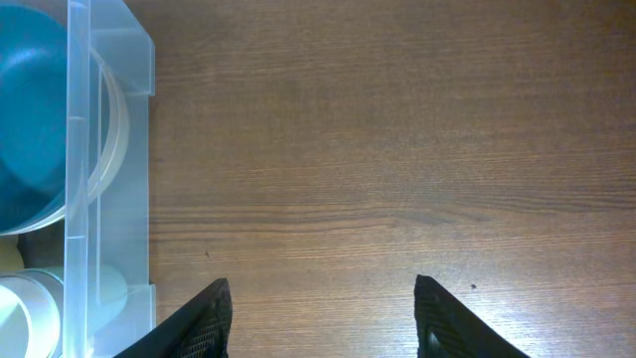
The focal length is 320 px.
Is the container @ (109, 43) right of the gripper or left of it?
left
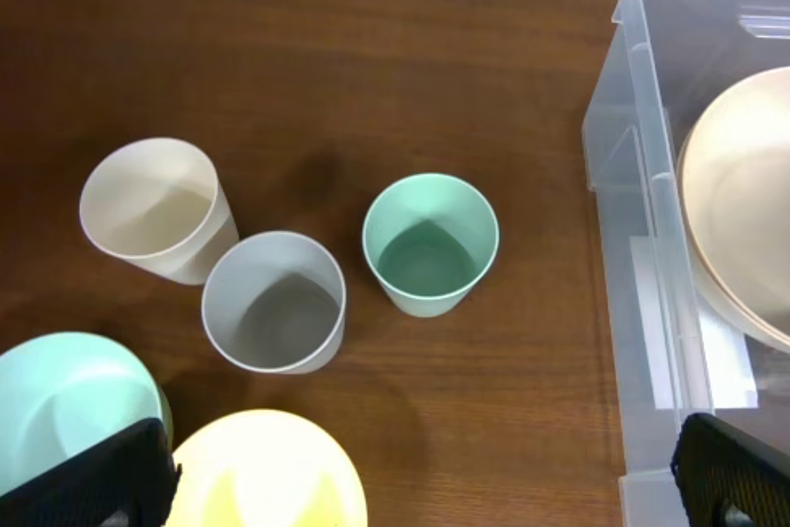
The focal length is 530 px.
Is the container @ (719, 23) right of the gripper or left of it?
right
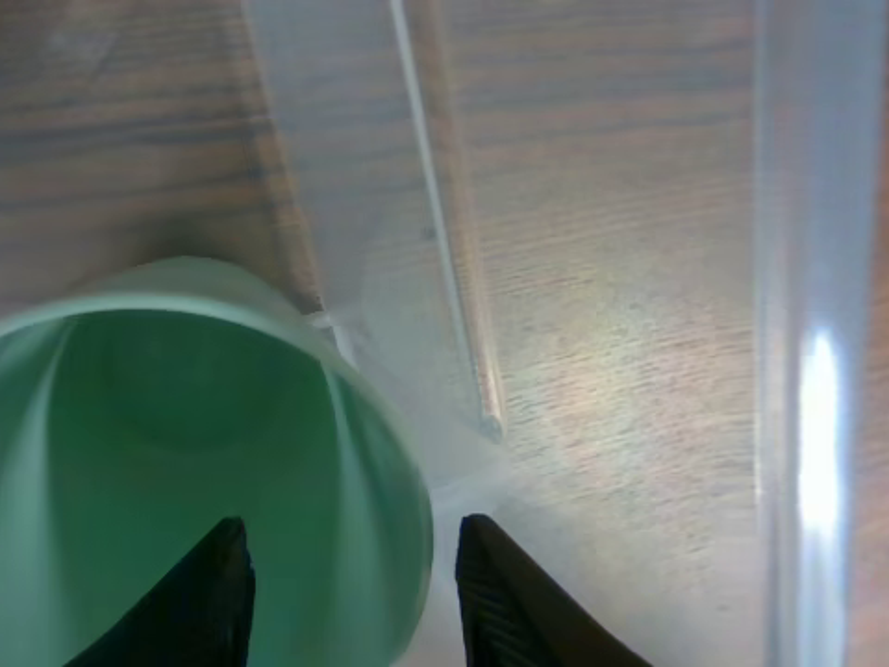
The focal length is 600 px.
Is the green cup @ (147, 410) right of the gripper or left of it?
left
